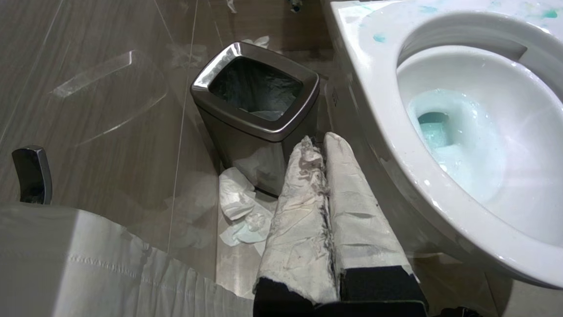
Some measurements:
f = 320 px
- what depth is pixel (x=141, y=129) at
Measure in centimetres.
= 42.7
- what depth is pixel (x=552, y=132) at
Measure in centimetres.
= 47.9
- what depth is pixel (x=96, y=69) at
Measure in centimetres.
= 34.1
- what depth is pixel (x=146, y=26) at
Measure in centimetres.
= 48.3
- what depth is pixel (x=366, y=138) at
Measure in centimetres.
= 44.4
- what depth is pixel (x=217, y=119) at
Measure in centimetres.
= 61.4
